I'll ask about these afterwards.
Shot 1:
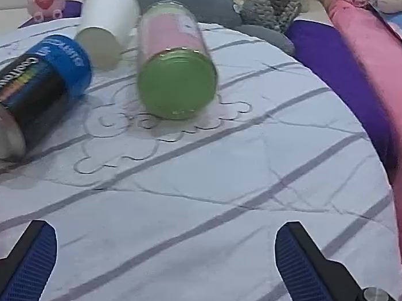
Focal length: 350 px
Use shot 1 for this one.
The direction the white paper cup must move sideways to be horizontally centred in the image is right.
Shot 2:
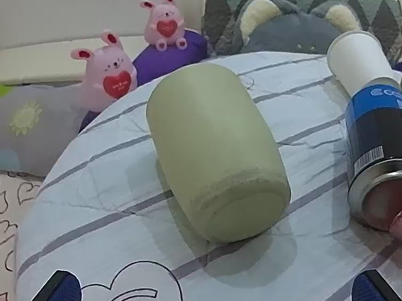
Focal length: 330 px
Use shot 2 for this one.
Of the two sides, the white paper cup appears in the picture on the right.
